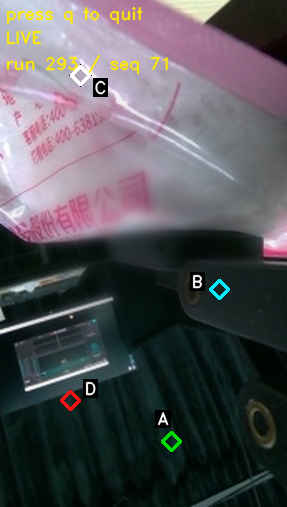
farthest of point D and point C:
Point D.
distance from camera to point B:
7 cm.
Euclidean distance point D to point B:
222 cm.
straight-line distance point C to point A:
244 cm.
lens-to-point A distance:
222 cm.
